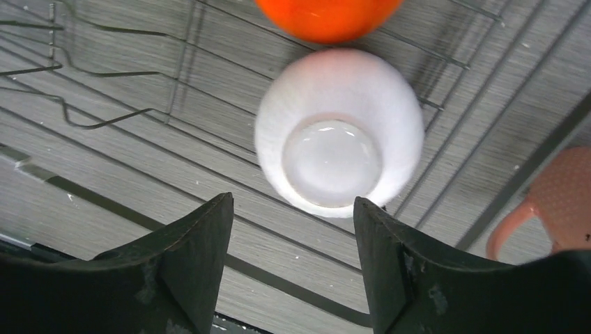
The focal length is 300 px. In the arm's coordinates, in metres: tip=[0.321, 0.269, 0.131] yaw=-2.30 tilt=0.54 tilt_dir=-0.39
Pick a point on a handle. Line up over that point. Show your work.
Handle: pixel (524, 212)
Where the gripper would land: (302, 178)
Gap right in the image ≈ 0.156 m
Gap up in the image ≈ -0.041 m
Image right, in the arm's axes = (cos(yaw), sin(yaw)) = (cos(-2.30), sin(-2.30)) = (-0.666, -0.746)
Image up, in the arm's axes = (-sin(yaw), cos(yaw)) = (0.746, -0.666)
Move = gap right × image right + gap up × image up = 0.156 × (-0.666, -0.746) + (-0.041) × (0.746, -0.666) = (-0.134, -0.089) m
New position = tip + move = (0.321, 0.269) + (-0.134, -0.089) = (0.187, 0.180) m
Distance to move = √((-0.134)² + (-0.089)²) = 0.161 m
Lined up before the move (within 0.02 m)? 0.161 ≥ 0.02, so no
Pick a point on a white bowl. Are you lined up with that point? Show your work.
White bowl: pixel (339, 133)
Where the gripper would land: (302, 178)
Gap right in the image ≈ 0.020 m
Gap up in the image ≈ 0.029 m
Image right, in the arm's axes = (cos(yaw), sin(yaw)) = (cos(-2.30), sin(-2.30)) = (-0.666, -0.746)
Image up, in the arm's axes = (-sin(yaw), cos(yaw)) = (0.746, -0.666)
Move = gap right × image right + gap up × image up = 0.020 × (-0.666, -0.746) + 0.029 × (0.746, -0.666) = (0.008, -0.034) m
New position = tip + move = (0.321, 0.269) + (0.008, -0.034) = (0.329, 0.235) m
Distance to move = √(0.008² + (-0.034)²) = 0.035 m
Lined up (within 0.02 m)? 0.035 ≥ 0.02, so no
